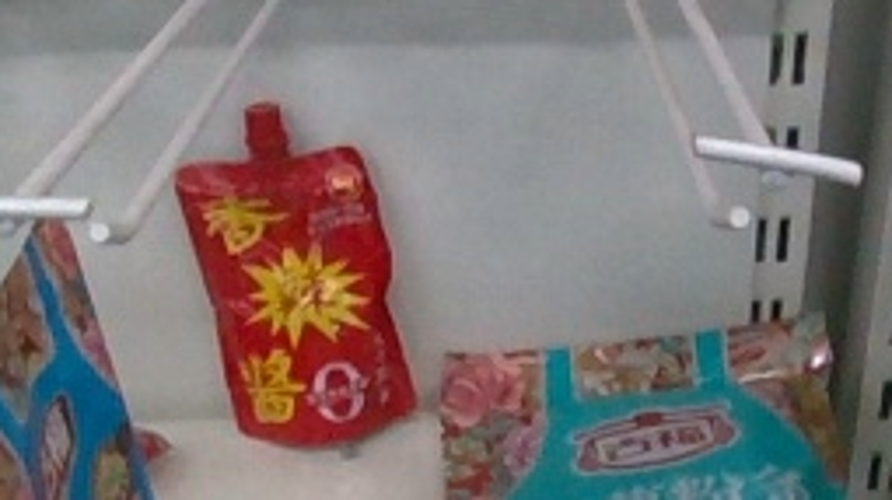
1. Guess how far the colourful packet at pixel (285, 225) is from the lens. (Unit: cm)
68.5 cm
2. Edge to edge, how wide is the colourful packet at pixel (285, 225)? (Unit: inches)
3.6 in
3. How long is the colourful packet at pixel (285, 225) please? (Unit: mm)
175 mm
